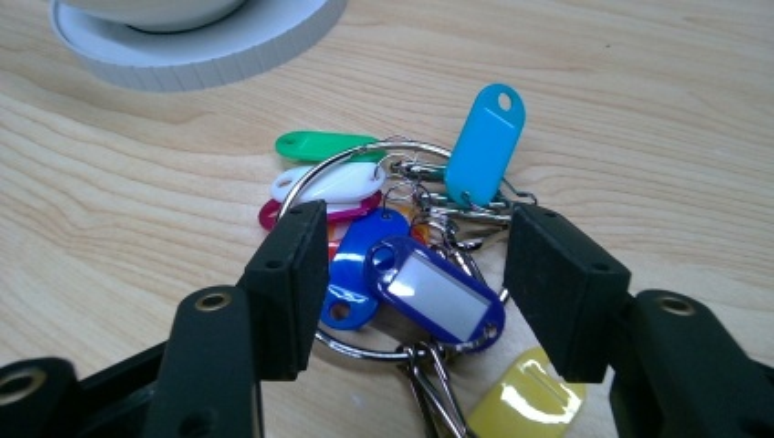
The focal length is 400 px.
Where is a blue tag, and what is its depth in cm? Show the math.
Position in the image: (490, 134)
Edge pixels: (459, 203), (511, 88)
Span in pixels = √((511 - 459)² + (203 - 88)²) = 126 px
Actual span ≈ 4.7 cm
Depth = focal length × actual span / span in pixels = 400 × 4.7 / 126 = 14.9 cm
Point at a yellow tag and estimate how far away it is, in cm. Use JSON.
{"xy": [530, 404], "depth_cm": 11.9}
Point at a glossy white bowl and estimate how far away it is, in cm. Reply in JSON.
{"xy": [177, 19], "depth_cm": 18.7}
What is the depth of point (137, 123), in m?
0.190
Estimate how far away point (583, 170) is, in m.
0.165
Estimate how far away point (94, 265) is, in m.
0.151
